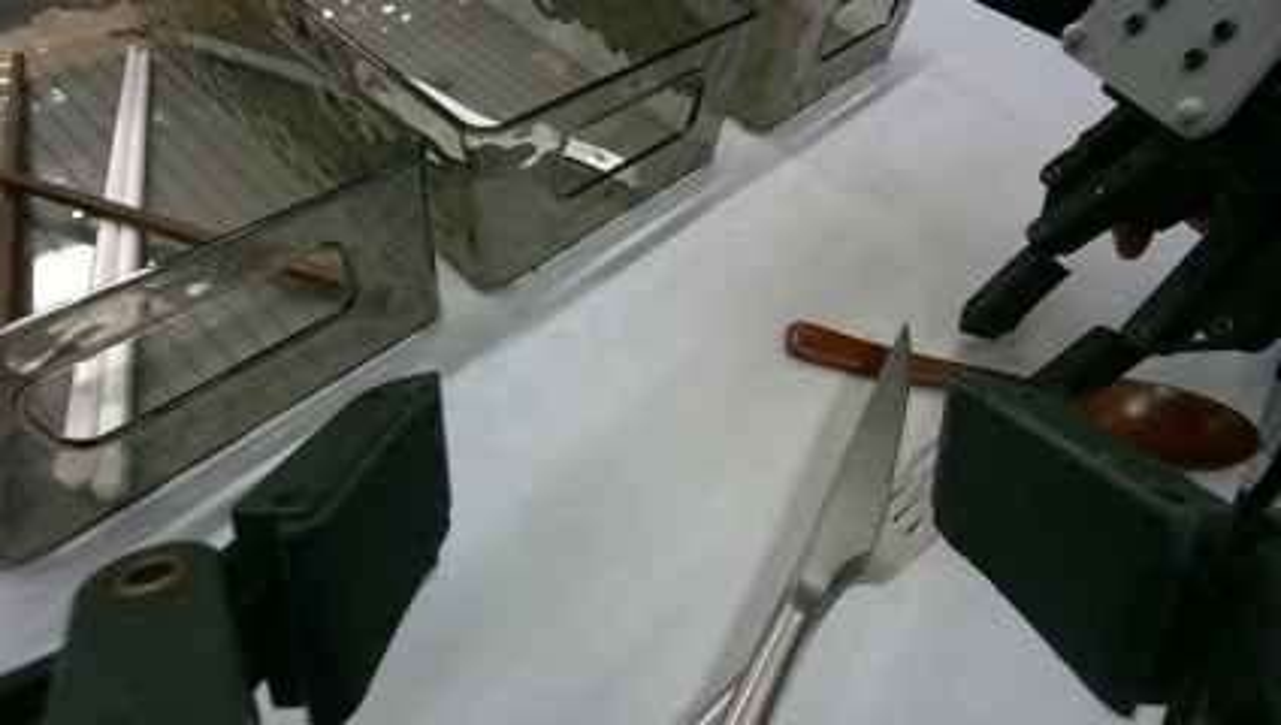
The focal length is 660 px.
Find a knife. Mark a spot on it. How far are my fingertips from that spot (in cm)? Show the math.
Where the fingertips would meet: pixel (695, 406), depth ≈ 11.4 cm
Knife: pixel (850, 515), depth ≈ 21.3 cm
Forward = object depth - fingertip depth = 21.3 - 11.4 = 9.9 cm
Right of the fingertips ≈ 5.9 cm
Down from the fingertips ≈ 4.2 cm
Straight-line distance = √(forward² + right² + down²) = √(9.9² + 5.9² + 4.2²) = 12.3 cm
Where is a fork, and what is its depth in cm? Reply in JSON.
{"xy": [910, 530], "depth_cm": 22.8}
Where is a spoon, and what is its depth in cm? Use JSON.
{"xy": [1179, 427], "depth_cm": 25.2}
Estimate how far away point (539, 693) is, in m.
0.182
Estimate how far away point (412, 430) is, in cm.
8.7
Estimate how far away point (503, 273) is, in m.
0.259
